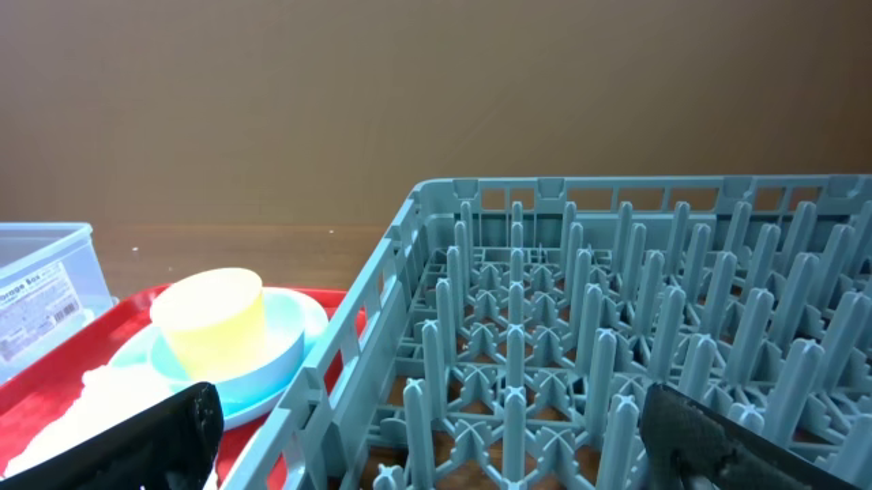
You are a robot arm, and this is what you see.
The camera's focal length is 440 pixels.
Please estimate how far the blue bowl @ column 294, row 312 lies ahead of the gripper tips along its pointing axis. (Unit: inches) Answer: 9.6
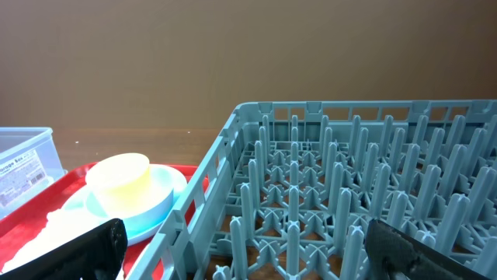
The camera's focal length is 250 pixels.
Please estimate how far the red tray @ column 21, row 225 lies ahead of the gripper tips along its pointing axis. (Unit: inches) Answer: 8.4
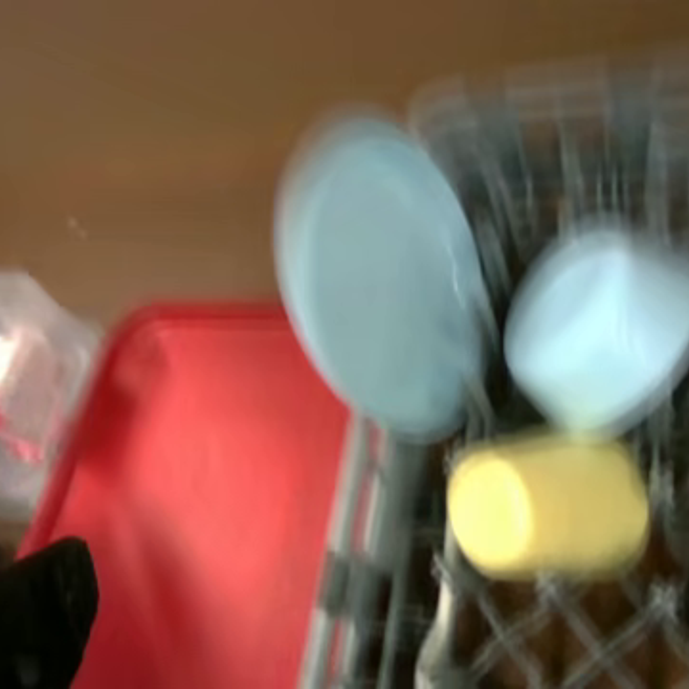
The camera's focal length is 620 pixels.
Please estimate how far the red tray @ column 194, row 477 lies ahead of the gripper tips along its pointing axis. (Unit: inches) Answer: 13.1
